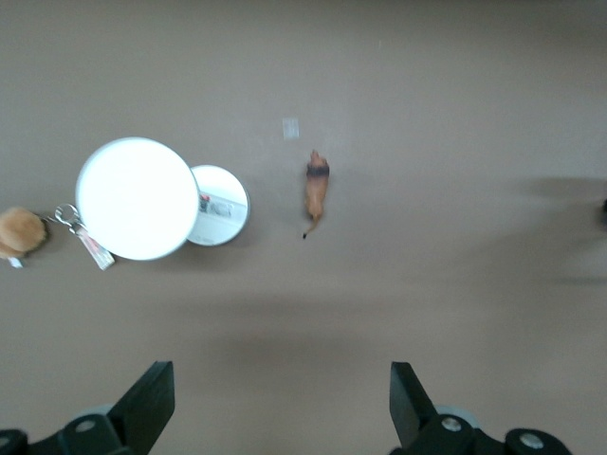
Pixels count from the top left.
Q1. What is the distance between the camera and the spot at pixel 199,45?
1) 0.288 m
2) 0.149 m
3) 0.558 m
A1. 3

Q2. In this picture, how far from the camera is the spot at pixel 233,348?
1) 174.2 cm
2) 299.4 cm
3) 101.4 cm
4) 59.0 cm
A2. 4

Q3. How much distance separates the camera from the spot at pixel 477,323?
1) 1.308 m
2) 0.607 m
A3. 2

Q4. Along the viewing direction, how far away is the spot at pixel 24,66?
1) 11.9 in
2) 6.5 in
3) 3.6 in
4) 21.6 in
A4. 4

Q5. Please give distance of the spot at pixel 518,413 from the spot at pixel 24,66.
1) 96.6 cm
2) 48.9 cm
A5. 1

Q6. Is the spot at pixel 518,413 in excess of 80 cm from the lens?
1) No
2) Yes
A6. 1

